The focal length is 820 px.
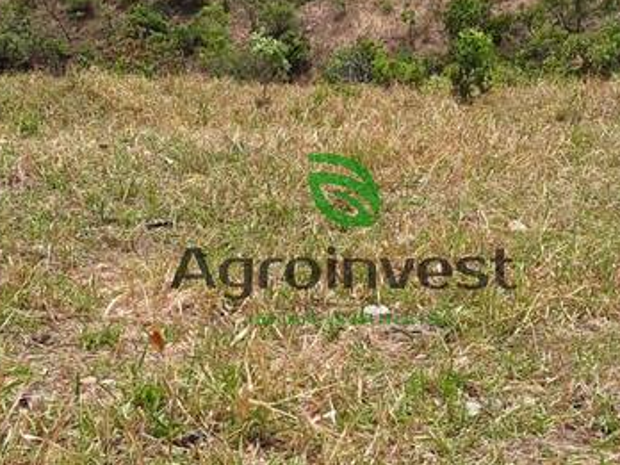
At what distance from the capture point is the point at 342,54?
126 ft

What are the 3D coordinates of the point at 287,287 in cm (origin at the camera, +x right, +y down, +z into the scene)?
(-11, 27, 406)

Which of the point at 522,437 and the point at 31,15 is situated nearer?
the point at 522,437

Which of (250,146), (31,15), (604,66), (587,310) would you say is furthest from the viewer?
(31,15)

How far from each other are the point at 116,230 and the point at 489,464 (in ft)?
9.04

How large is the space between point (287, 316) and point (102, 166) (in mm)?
2534

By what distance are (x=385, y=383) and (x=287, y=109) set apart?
532 centimetres

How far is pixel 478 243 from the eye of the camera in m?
4.50

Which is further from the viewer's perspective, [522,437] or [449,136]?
[449,136]

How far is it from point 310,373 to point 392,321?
0.72 m

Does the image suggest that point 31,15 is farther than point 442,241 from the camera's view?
Yes

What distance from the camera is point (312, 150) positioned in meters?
6.31

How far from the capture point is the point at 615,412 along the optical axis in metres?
3.10

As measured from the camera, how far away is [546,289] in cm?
393

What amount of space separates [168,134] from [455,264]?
10.8 ft

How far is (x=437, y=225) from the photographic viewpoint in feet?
15.5

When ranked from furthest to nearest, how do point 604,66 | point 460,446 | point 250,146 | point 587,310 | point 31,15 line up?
point 31,15, point 604,66, point 250,146, point 587,310, point 460,446

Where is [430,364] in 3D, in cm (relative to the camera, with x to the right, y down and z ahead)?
(51, 55, 343)

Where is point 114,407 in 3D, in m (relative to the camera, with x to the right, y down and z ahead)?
(-0.71, 0.63, 3.01)

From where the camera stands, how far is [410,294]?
4.02 meters

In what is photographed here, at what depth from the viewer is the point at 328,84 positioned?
1097 centimetres

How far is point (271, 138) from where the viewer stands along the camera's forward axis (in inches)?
262

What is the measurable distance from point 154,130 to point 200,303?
340cm
